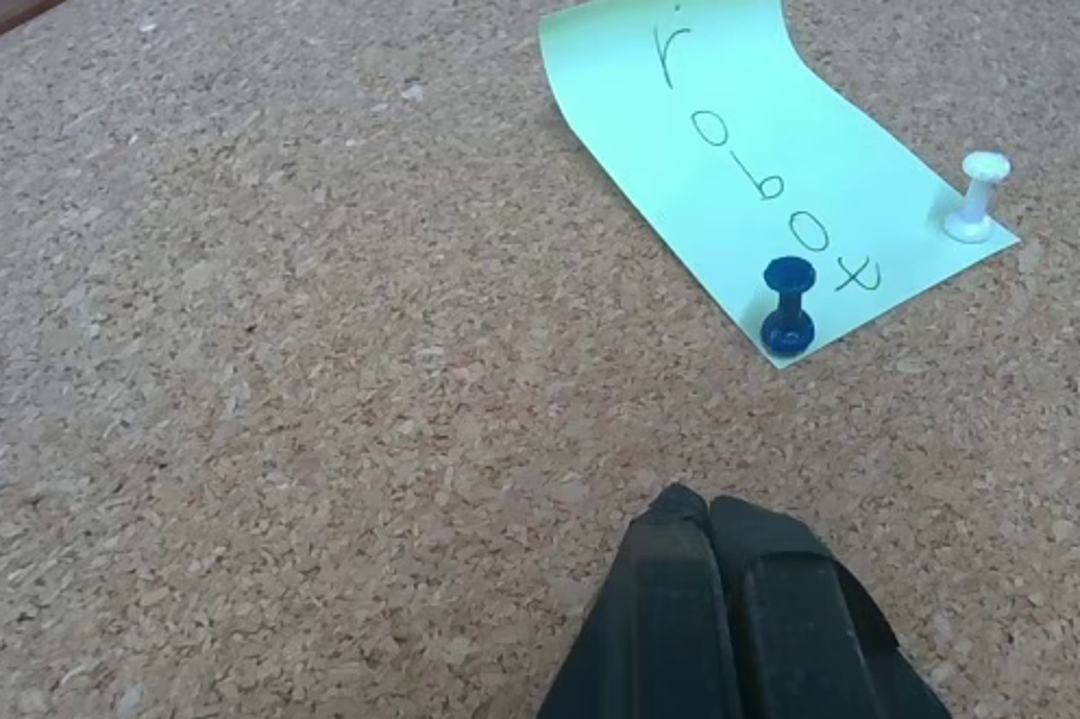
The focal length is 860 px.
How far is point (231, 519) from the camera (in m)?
0.11
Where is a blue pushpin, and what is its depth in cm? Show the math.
Position in the image: (789, 306)
Opposite edges: (786, 356), (789, 256)
Span in pixels = √((789 - 786)² + (356 - 256)²) = 100 px
Actual span ≈ 1.4 cm
Depth = focal length · actual span / span in pixels = 860 · 1.4 / 100 = 12.0 cm
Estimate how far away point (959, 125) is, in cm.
15.7
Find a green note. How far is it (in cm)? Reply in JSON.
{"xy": [737, 153], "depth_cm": 15.0}
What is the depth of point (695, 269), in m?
0.13
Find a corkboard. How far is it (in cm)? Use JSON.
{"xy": [260, 471], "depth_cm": 11.2}
